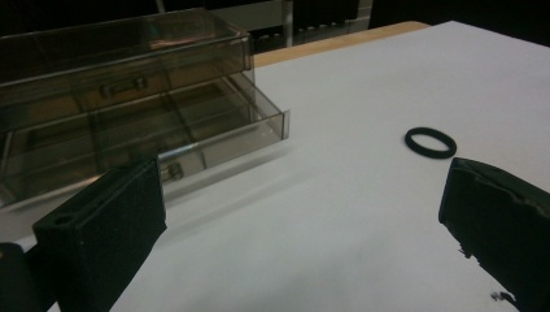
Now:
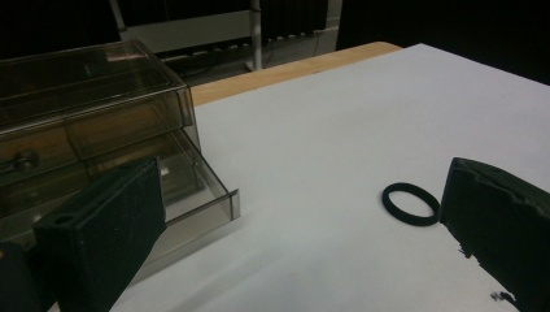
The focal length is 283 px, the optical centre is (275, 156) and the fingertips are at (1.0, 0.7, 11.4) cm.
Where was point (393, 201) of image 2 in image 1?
[415, 140]
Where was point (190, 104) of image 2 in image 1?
[250, 53]
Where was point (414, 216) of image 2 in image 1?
[433, 150]
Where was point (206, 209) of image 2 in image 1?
[257, 128]
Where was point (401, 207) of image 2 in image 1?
[421, 144]
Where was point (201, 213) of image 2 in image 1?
[252, 133]
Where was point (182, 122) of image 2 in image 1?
[242, 67]
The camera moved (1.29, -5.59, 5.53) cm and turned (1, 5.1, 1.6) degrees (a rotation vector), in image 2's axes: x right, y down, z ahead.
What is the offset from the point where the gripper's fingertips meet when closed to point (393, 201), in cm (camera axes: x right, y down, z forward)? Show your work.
In image 1: (415, 140)
Lens distortion: small
With the camera's turn undone = (415, 140) rotated by (-1, -5.1, -1.6) degrees = (384, 142)
Shift in y = 142 - 201 = -59 px
Pixels from centre = 142 - 156 = -14 px
Depth = (focal length * move down - pixels from centre * move ahead) / shift = (283 * (-5.59) - (-14) * 5.53) / (-59) = (-1581.97 - (-77.42)) / (-59) = -1504.55 / (-59) = 25.5 cm
Right of the camera = (x - centre x) * depth / focal length = (393 - 275) * 25.5 / 283 = 10.6 cm
Down from the camera = (y - centre y) * depth / focal length = (201 - 156) * 25.5 / 283 = 4.1 cm
Offset = (right, down, depth) - fingertips = (10.6, 4.1, 25.5) - (1.0, 0.7, 11.4) = (9.6, 3.4, 14.1) cm
Is that point where the fingertips would close? no
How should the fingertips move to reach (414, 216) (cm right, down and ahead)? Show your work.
In image 1: (433, 150)
Lens distortion: small
With the camera's turn undone = (433, 150) rotated by (-1, -5.1, -1.6) degrees = (401, 151)
Shift in y = 151 - 216 = -65 px
Pixels from centre = 151 - 156 = -5 px
Depth = (focal length * move down - pixels from centre * move ahead) / shift = (283 * (-5.59) - (-5) * 5.53) / (-65) = (-1581.97 - (-27.65)) / (-65) = -1554.32 / (-65) = 23.9 cm
Right of the camera = (x - centre x) * depth / focal length = (414 - 275) * 23.9 / 283 = 11.7 cm
Down from the camera = (y - centre y) * depth / focal length = (216 - 156) * 23.9 / 283 = 5.1 cm
Offset = (right, down, depth) - fingertips = (11.7, 5.1, 23.9) - (1.0, 0.7, 11.4) = (10.7, 4.4, 12.5) cm
Is that point where the fingertips would close? no
